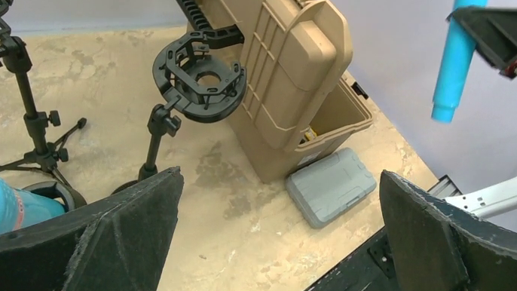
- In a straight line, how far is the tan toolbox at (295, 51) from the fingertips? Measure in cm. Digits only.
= 24.4
